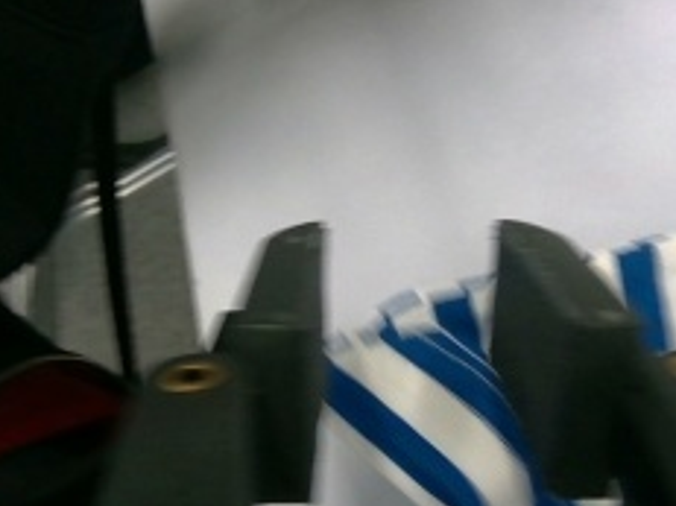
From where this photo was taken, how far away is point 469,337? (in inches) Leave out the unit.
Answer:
6.3
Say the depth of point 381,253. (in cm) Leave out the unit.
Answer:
18.7
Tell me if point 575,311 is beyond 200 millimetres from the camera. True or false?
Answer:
False.
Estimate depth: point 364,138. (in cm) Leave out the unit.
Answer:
20.8
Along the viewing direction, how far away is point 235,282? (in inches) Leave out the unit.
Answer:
8.1
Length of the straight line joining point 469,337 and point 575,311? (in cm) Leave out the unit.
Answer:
8.4
